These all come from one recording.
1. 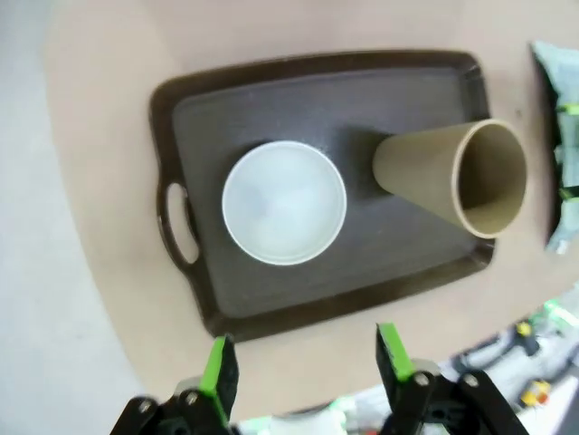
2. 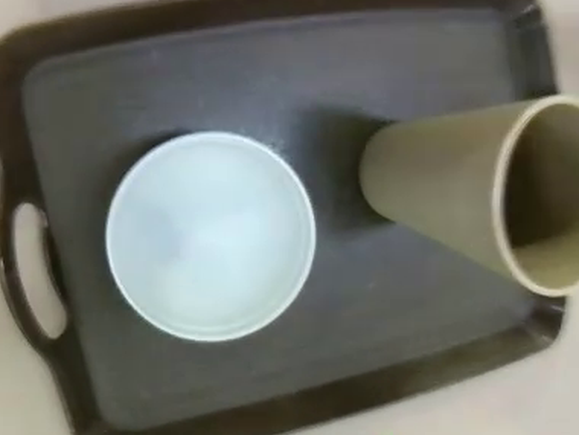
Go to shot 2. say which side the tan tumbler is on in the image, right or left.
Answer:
Right
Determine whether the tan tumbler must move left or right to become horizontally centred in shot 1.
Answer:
Left
